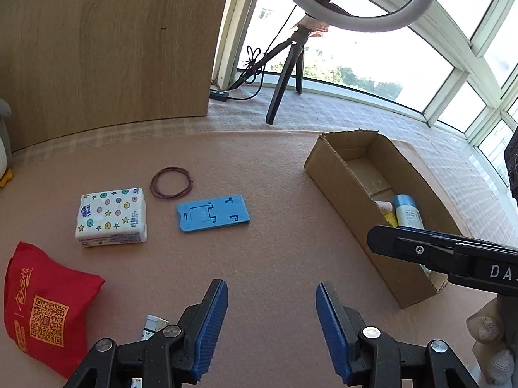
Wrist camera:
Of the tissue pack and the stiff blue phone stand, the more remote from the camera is the stiff blue phone stand.
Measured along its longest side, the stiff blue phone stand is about 0.078 m.
